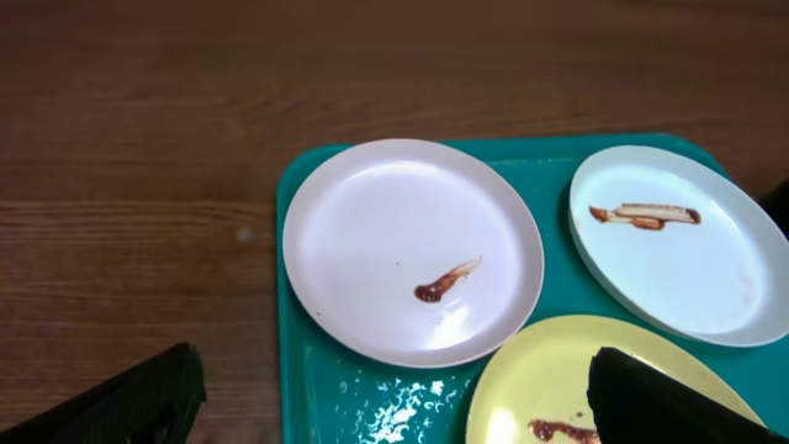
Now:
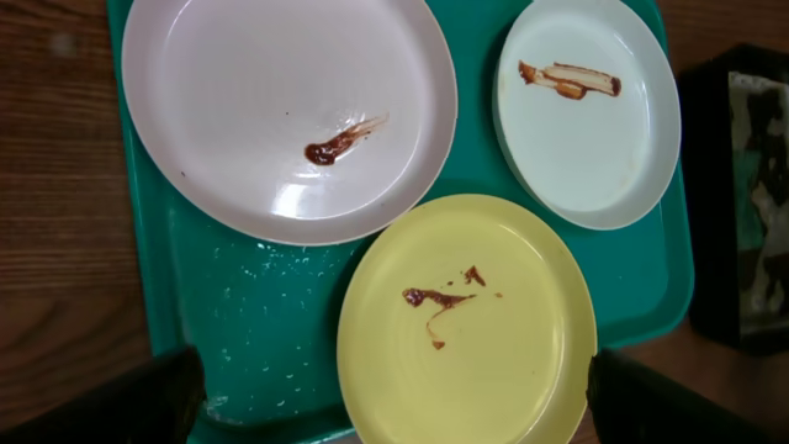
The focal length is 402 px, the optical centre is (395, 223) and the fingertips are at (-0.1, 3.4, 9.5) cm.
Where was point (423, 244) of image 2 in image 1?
[539, 371]
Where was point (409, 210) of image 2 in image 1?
[517, 332]
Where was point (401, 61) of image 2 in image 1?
[485, 216]
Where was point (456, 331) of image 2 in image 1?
out of view
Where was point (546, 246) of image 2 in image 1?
[679, 366]
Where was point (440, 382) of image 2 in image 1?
out of view
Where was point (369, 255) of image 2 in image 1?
[484, 380]
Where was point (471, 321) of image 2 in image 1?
out of view
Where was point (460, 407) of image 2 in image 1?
out of view
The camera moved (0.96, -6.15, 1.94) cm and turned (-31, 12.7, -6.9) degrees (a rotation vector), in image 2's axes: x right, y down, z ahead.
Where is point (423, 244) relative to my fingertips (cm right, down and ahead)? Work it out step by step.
In image 1: (539, 371)
Lens distortion: small
Without the rotation = (539, 371) rotated by (31, -12.7, 6.9) degrees = (434, 154)
Parallax in y = 154 − 244 = -90 px
Pixels from centre = 154 − 223 = -69 px
Depth = (focal length × move down − pixels from centre × move ahead) / parallax = (402 × (-6.15) − (-69) × 1.94) / (-90) = (-2472.3 − (-133.86)) / (-90) = -2338.44 / (-90) = 26.0 cm
Right of the camera = (x − centre x) × depth / focal length = (423 − 395) × 26.0 / 402 = 1.8 cm
Down from the camera = (y − centre y) × depth / focal length = (244 − 223) × 26.0 / 402 = 1.4 cm
Offset = (right, down, depth) − fingertips = (1.8, 1.4, 26.0) − (-0.1, 3.4, 9.5) = (1.9, -2.0, 16.5) cm
Between the fingers? no
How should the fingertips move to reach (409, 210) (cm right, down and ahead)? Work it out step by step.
In image 1: (517, 332)
Lens distortion: small
Without the rotation = (517, 332) rotated by (31, -12.7, 6.9) degrees = (422, 117)
Parallax in y = 117 − 210 = -93 px
Pixels from centre = 117 − 223 = -106 px
Depth = (focal length × move down − pixels from centre × move ahead) / parallax = (402 × (-6.15) − (-106) × 1.94) / (-93) = (-2472.3 − (-205.64)) / (-93) = -2266.66 / (-93) = 24.4 cm
Right of the camera = (x − centre x) × depth / focal length = (409 − 395) × 24.4 / 402 = 0.8 cm
Down from the camera = (y − centre y) × depth / focal length = (210 − 223) × 24.4 / 402 = -0.8 cm
Offset = (right, down, depth) − fingertips = (0.8, -0.8, 24.4) − (-0.1, 3.4, 9.5) = (0.9, -4.2, 14.9) cm
Between the fingers? no
